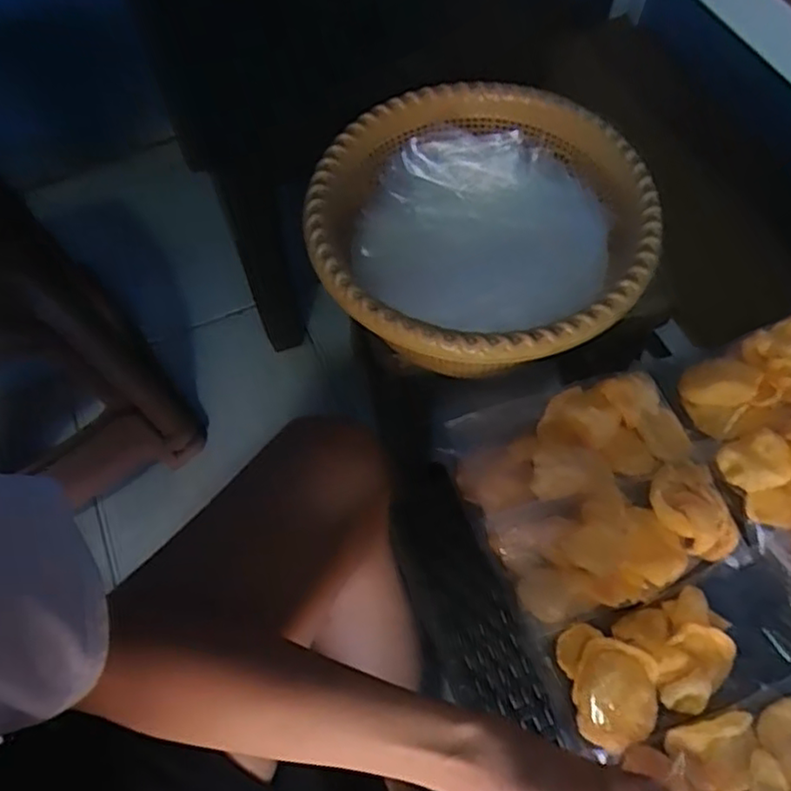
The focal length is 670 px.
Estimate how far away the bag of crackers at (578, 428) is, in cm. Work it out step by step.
Opposite edges: (456, 482), (684, 428)
True span ≈ 18.1 cm
Span in the image = sqrt((684 - 456)^2 + (482 - 428)^2) = 234 px
Depth = focal length * true span / span in the image = 670 * 18.1 / 234 = 51.8 cm
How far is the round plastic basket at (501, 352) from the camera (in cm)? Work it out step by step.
Opposite edges: (303, 229), (663, 229)
True span ≈ 29.6 cm
Span in the image = 663 - 303 = 360 px
Depth = focal length * true span / span in the image = 670 * 29.6 / 360 = 55.1 cm
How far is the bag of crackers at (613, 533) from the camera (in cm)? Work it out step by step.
Opposite edges: (507, 567), (728, 507)
True span ≈ 16.6 cm
Span in the image = sqrt((728 - 507)^2 + (567 - 507)^2) = 229 px
Depth = focal length * true span / span in the image = 670 * 16.6 / 229 = 48.6 cm
